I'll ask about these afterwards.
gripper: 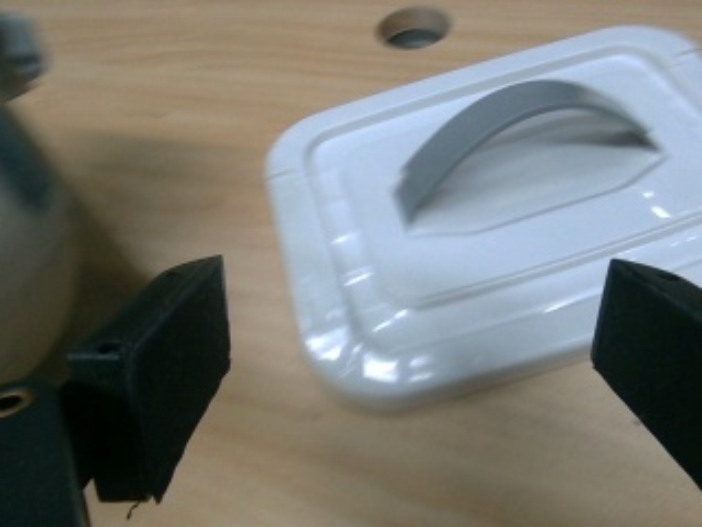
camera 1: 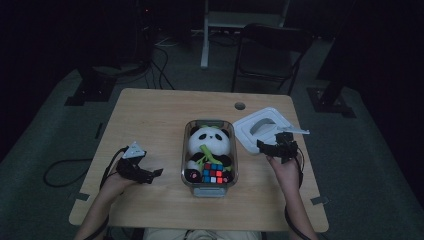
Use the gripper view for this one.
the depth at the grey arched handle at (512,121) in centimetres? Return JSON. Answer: {"result_cm": 19.2}
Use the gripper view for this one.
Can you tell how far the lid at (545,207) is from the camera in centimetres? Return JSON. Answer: {"result_cm": 21.3}
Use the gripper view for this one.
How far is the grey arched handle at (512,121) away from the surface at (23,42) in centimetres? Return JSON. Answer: {"result_cm": 17.2}
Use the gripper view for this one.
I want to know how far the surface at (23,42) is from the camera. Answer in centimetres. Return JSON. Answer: {"result_cm": 14.8}
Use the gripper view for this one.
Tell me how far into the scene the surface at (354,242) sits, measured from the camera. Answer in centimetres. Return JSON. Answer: {"result_cm": 22.3}
